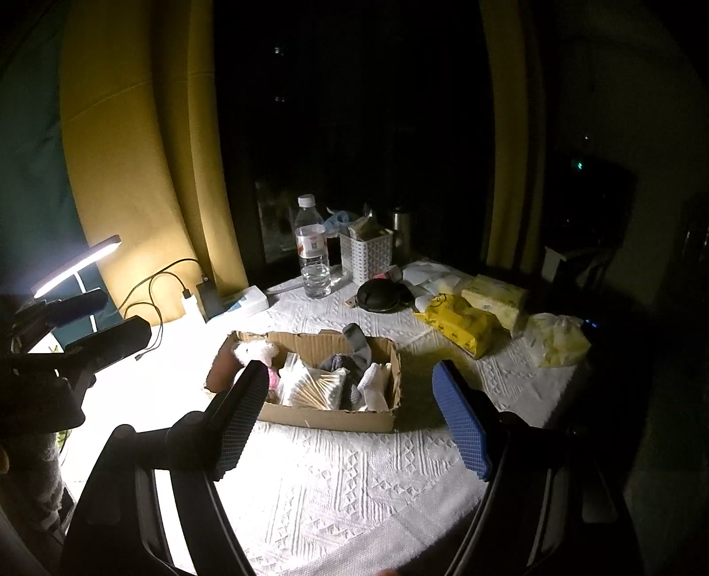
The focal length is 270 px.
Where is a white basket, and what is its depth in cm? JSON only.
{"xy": [368, 258], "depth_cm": 60.7}
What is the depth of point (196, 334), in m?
0.483
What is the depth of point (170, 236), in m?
0.417
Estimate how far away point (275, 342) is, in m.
0.416
